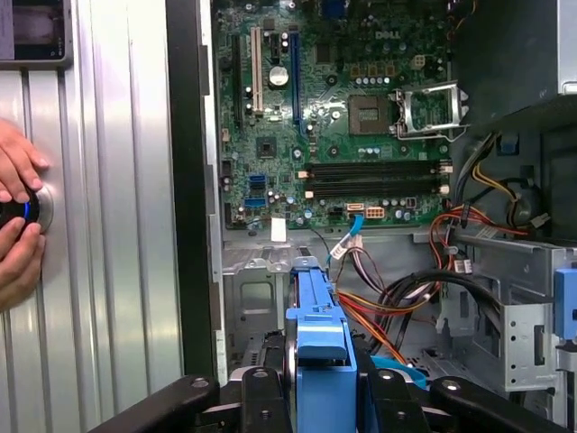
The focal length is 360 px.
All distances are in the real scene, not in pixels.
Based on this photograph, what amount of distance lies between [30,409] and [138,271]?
0.20 metres

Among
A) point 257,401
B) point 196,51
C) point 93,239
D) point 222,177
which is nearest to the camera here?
point 257,401

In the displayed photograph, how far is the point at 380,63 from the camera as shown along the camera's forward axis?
37.8 cm

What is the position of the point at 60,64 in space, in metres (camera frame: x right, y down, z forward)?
(-0.248, -0.170, 0.383)

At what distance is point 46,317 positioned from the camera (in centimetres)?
40.2

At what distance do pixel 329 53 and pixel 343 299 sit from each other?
0.26 metres

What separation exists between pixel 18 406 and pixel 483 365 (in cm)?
50.5

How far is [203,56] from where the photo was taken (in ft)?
0.74

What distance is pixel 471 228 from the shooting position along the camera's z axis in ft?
1.16

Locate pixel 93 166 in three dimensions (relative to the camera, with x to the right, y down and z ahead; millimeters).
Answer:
(-219, -61, 397)

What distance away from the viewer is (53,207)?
39.8 centimetres

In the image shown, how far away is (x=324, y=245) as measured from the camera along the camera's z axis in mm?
396

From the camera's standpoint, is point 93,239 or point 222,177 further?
point 93,239

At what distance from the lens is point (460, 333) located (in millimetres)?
350

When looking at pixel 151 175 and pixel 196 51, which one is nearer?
pixel 196 51

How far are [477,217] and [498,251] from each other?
54 mm

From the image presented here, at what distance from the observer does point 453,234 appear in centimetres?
37.3

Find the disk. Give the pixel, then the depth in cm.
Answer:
(320, 339), 12.1 cm
